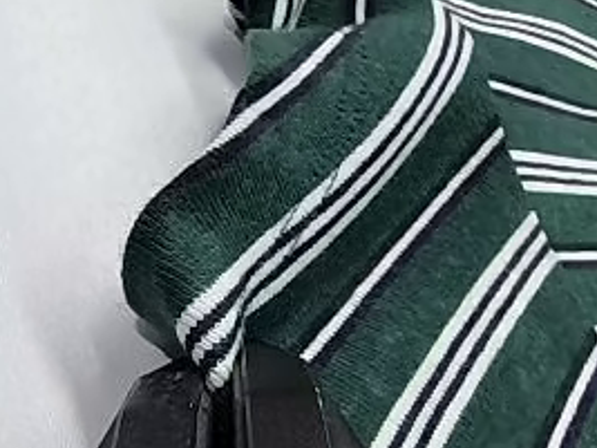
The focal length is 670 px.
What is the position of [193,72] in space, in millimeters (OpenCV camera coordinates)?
(-24, -33, 158)

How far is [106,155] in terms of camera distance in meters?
0.134

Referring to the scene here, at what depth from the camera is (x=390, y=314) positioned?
11.2 cm

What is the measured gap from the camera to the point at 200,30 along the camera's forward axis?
0.166 m

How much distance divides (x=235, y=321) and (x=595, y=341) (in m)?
0.081

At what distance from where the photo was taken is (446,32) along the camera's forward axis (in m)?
0.146

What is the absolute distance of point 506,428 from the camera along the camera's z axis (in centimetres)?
11.3

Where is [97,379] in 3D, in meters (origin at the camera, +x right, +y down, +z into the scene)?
(-0.033, 0.025, 0.106)

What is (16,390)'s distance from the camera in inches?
3.86

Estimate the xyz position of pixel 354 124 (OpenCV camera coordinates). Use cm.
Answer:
(0.8, -1.5, 11.6)

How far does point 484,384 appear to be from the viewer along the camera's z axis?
116 mm

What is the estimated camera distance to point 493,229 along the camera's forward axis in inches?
5.29

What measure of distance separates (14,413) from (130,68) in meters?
0.082

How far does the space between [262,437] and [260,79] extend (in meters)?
0.065

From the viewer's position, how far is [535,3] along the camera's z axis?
22.7 cm

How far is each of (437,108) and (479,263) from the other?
0.029m

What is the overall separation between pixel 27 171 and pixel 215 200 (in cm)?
4.4
